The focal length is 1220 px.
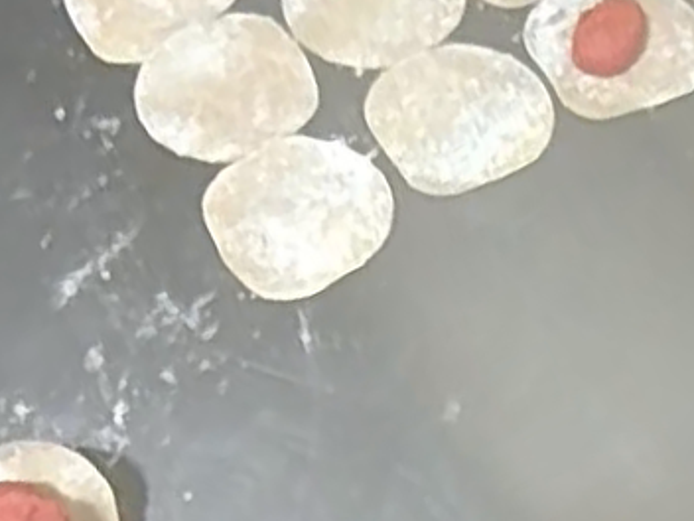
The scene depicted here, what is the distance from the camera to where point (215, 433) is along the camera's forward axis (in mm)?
540

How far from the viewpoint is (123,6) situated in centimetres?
64.1

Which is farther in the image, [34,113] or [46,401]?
[34,113]

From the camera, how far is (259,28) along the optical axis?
0.627 m

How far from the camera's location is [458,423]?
53.3 centimetres

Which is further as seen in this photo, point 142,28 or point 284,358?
point 142,28

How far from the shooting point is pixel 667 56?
0.604 m

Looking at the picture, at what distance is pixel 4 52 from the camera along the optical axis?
635 millimetres

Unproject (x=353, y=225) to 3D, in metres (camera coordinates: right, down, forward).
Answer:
(0.003, -0.016, 0.578)

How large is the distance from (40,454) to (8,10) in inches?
9.93

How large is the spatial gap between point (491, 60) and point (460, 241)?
10.0cm

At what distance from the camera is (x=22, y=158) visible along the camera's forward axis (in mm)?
602

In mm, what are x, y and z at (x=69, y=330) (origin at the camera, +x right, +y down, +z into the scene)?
(-126, 32, 566)

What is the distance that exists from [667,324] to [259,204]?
0.200 meters

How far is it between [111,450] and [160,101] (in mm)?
179

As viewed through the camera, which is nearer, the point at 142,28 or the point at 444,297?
the point at 444,297

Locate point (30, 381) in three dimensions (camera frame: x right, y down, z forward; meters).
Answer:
(-0.142, 0.055, 0.557)

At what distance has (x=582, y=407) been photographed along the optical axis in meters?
0.538

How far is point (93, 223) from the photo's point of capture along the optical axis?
1.937 feet

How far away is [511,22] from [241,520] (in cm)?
28.3

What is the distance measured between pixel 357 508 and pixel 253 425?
6.0cm
